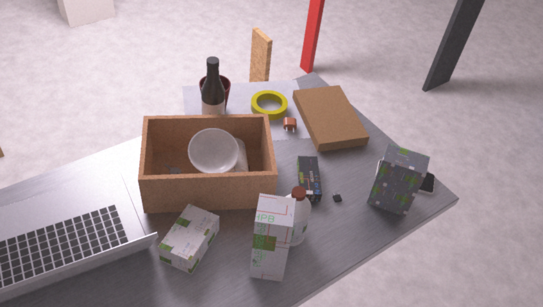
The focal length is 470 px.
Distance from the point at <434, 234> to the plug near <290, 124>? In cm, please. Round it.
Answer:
130 centimetres or so.
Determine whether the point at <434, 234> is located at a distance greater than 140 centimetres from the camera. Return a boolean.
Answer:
True
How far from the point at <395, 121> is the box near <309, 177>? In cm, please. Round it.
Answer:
Roughly 178 centimetres.
